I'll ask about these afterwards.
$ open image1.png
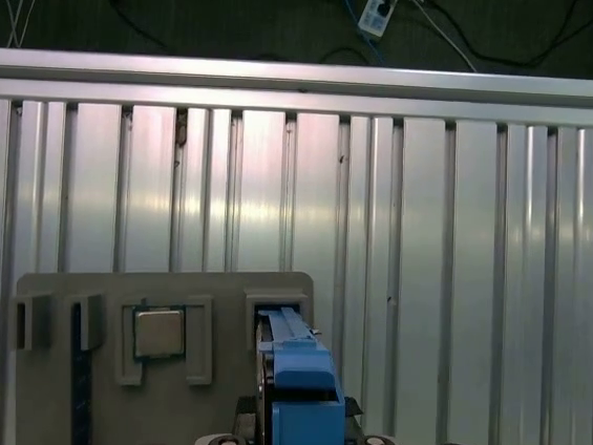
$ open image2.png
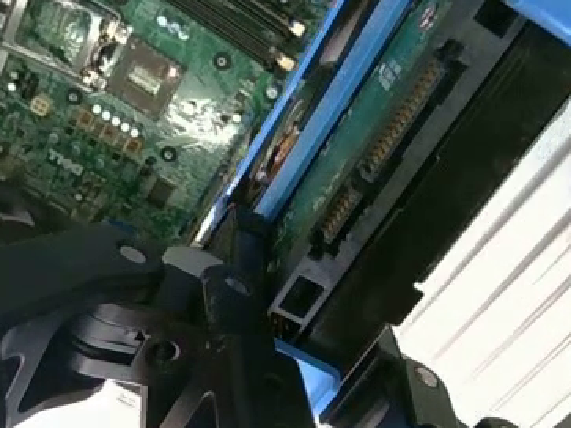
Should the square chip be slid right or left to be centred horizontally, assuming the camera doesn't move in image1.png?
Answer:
right
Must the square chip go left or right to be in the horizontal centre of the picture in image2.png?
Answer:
right
